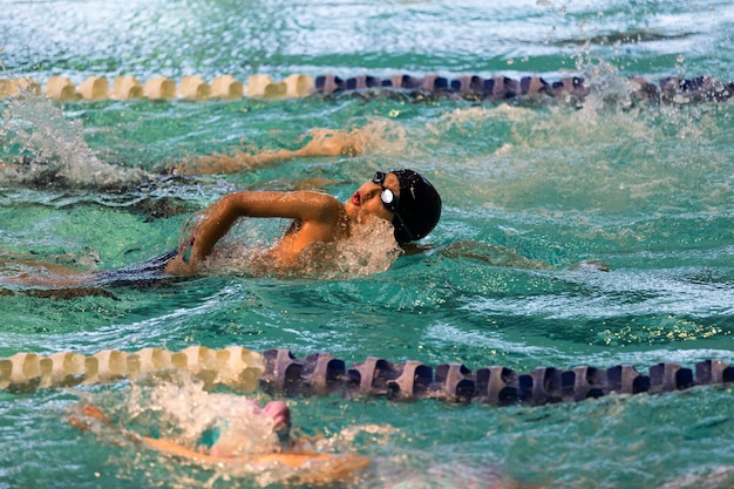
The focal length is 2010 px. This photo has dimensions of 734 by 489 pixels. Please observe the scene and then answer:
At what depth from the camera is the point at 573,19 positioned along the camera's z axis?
676 inches

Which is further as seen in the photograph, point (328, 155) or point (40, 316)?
point (328, 155)

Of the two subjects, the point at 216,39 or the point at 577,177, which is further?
the point at 216,39

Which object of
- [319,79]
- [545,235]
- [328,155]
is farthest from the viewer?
[319,79]

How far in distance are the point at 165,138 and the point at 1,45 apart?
4.61 m

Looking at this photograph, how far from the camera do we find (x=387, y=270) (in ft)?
26.5

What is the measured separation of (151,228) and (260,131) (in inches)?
115

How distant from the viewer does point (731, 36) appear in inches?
609

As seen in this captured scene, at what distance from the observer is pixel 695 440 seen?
559cm

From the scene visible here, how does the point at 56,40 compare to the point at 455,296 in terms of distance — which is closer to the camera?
the point at 455,296

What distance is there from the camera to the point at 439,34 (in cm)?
1637

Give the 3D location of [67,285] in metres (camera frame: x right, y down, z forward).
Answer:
(-1.14, 0.16, 7.67)

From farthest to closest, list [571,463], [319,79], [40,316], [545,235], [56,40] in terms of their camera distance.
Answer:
[56,40] → [319,79] → [545,235] → [40,316] → [571,463]

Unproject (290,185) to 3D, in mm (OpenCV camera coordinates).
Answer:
(-377, -288, 9891)

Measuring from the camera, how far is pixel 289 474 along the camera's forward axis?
517 cm

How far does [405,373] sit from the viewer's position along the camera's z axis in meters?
6.22

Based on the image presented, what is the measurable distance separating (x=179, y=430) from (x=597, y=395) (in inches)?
51.1

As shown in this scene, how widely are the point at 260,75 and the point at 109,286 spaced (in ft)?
19.2

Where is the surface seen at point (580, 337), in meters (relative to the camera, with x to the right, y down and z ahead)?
(0.76, 0.33, 7.17)

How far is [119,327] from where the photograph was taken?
7301 mm

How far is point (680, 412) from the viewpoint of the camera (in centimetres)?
586

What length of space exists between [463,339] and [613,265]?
157cm

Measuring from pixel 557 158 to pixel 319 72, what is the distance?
4.20m
